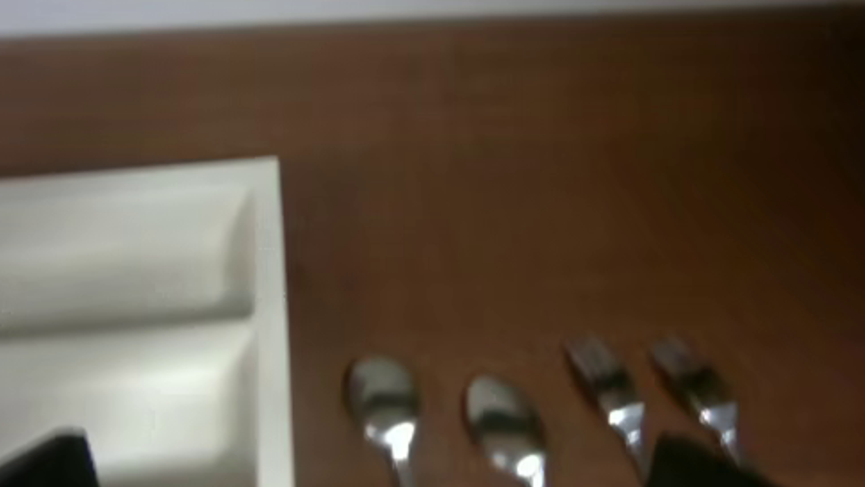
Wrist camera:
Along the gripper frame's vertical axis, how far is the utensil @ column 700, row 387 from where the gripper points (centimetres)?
15.9 cm down
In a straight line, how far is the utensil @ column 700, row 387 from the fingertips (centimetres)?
About 34.6 cm
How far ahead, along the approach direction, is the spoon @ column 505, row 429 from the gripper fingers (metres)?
About 0.204 m
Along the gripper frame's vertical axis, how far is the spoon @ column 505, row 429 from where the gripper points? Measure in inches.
6.9 in down
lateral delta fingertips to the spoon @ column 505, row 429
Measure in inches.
3.3 in to the right
